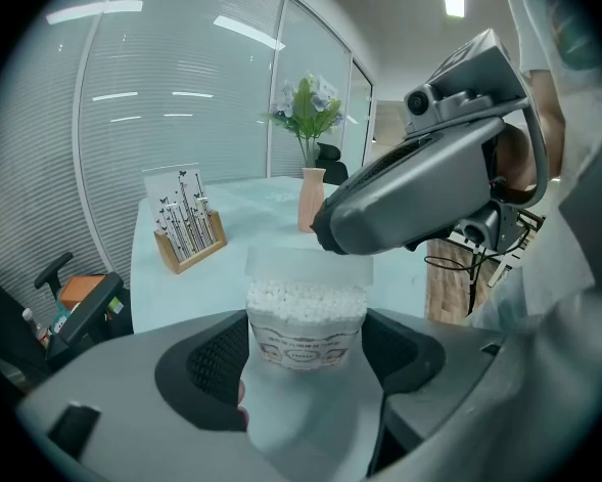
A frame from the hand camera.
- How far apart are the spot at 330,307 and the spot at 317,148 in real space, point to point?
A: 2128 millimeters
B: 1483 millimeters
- B
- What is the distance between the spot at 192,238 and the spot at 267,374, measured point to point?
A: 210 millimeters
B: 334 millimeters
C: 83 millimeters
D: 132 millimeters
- A
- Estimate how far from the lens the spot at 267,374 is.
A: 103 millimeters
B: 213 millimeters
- A
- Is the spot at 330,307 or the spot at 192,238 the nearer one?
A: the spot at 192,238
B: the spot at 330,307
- B
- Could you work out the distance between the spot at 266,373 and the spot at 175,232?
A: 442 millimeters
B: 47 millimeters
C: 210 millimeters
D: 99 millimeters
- C
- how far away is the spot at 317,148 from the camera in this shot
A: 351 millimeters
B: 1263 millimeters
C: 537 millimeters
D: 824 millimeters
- B
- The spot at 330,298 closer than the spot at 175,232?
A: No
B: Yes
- B
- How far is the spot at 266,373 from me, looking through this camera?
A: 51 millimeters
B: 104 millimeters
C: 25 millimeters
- B
